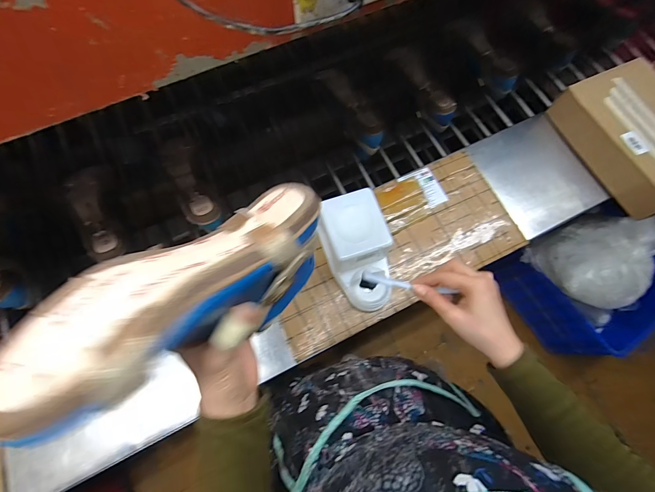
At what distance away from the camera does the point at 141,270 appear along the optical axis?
206mm

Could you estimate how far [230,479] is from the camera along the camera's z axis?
10.43 inches

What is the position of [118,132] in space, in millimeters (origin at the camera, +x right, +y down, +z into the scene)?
(-487, -264, 748)

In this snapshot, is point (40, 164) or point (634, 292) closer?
point (40, 164)

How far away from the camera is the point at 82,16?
208mm

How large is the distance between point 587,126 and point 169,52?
793mm

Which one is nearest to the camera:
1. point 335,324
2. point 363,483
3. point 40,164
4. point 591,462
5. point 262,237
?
point 363,483

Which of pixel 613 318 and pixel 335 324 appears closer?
pixel 335 324

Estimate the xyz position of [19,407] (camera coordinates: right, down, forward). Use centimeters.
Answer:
(-15.3, 8.0, 15.9)

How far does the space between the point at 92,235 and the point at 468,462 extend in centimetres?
69.2

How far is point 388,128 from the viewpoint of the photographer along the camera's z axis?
3.515ft

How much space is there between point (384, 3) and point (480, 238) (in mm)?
456

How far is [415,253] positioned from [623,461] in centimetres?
38.1

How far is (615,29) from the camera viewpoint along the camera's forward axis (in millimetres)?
877

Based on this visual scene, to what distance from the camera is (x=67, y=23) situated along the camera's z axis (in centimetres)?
20.8

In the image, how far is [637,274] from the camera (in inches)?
36.09

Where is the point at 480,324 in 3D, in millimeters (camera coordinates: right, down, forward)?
(165, 84, 344)

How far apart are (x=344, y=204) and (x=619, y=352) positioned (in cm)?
116.6

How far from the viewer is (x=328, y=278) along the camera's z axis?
0.597 m

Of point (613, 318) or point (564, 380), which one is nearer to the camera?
point (613, 318)

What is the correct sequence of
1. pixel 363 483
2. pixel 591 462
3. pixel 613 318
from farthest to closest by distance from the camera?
1. pixel 613 318
2. pixel 591 462
3. pixel 363 483

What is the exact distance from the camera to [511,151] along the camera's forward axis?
692mm

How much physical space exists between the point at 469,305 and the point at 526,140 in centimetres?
53.1
